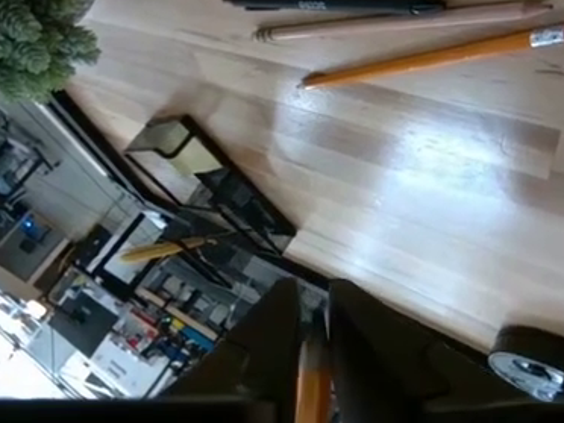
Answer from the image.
Give the range difference of the spot at (197, 337) relative to the spot at (209, 70). Answer in metres.
3.565 metres

Which is closer to the camera if you compare the spot at (473, 323) and the spot at (35, 147)?
The spot at (473, 323)

Estimate the camera's range to the spot at (411, 85). Answer in metres.
0.284 metres

How far does the camera sit from the spot at (551, 260), in metres?
0.345 metres

So how far away from us is the spot at (182, 243) in this picture, in metres?
0.580 metres

